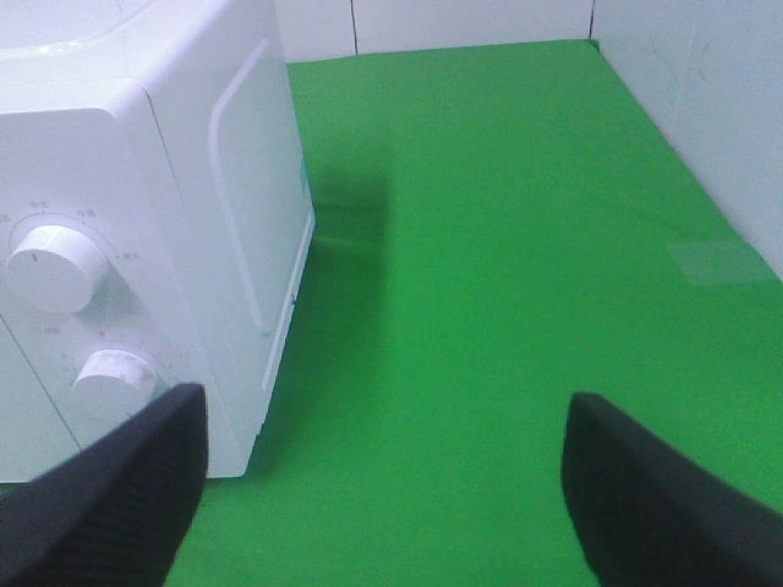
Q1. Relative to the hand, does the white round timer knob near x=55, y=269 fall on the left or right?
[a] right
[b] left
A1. [b]

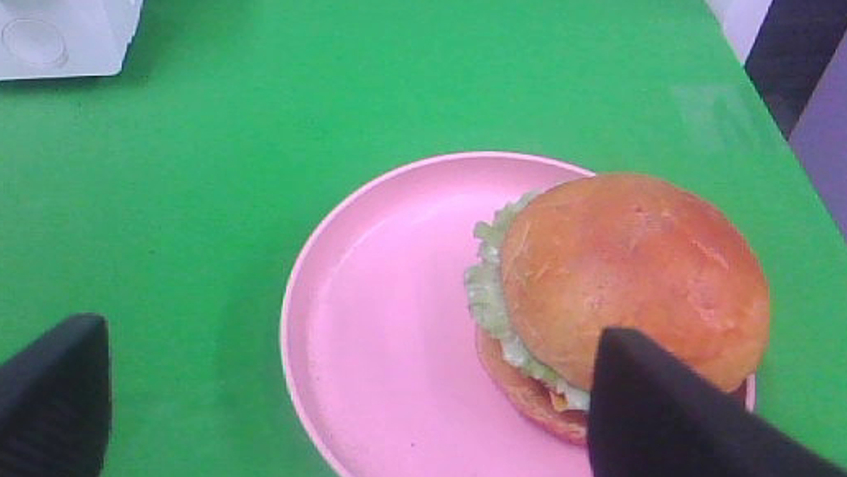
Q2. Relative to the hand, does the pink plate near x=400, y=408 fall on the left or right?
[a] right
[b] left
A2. [a]

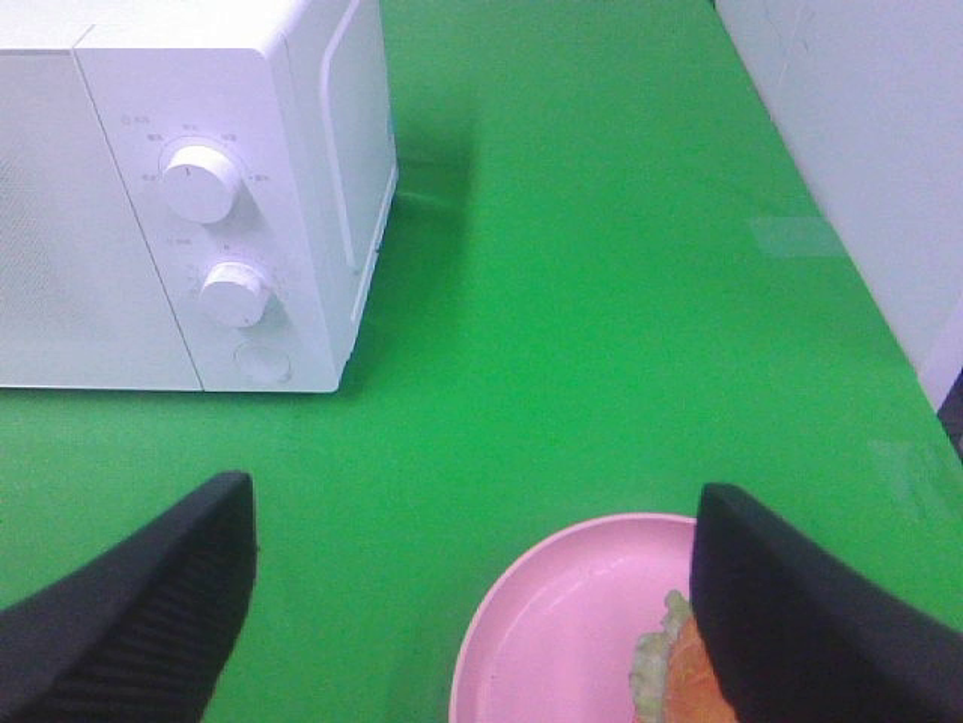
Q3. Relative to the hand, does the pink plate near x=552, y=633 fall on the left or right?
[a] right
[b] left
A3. [a]

